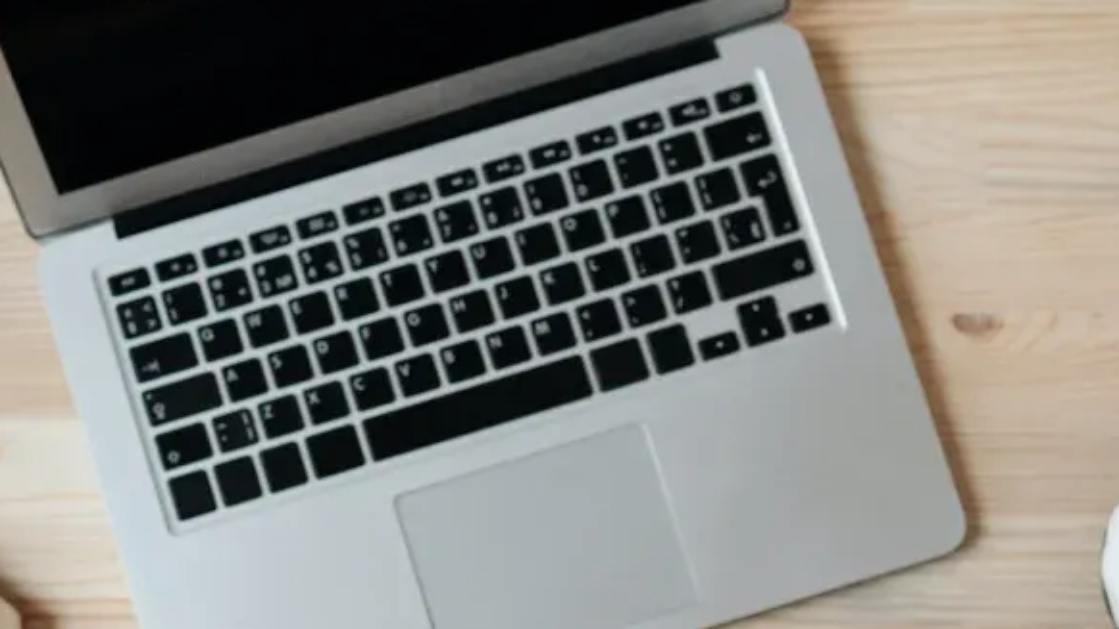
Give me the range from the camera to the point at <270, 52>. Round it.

Roughly 40 inches

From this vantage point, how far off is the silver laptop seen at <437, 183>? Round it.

Roughly 42 inches

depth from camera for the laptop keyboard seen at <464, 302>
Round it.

Roughly 42 inches

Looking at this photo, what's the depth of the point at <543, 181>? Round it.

Roughly 42 inches

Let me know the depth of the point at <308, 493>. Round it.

Roughly 41 inches

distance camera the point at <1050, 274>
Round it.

Roughly 43 inches

